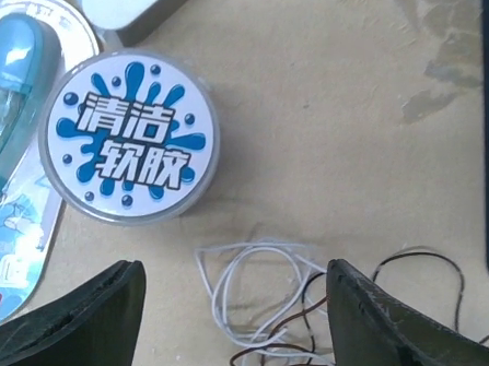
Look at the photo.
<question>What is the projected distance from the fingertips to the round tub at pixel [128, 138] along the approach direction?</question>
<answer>Estimated 4.6cm.</answer>
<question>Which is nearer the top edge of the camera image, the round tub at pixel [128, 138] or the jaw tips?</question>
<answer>The round tub at pixel [128, 138] is closer to the top edge than the jaw tips.</answer>
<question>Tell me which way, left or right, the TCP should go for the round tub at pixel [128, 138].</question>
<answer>It's left for the round tub at pixel [128, 138].</answer>
